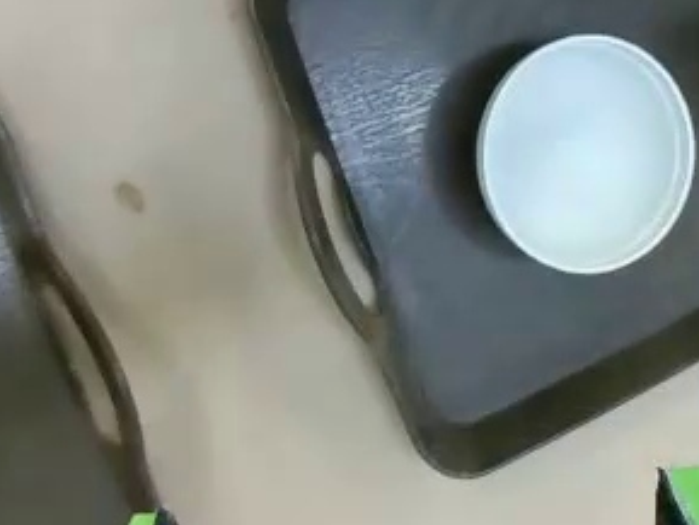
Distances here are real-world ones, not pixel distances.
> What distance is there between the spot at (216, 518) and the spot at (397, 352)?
Roughly 132 mm.
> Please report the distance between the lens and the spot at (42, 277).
Maybe 406 mm.
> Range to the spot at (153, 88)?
Around 407 mm.
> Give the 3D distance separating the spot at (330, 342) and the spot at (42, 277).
Close to 147 mm.
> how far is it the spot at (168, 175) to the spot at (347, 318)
That's roughly 109 mm.
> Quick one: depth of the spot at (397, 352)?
441 mm, roughly.
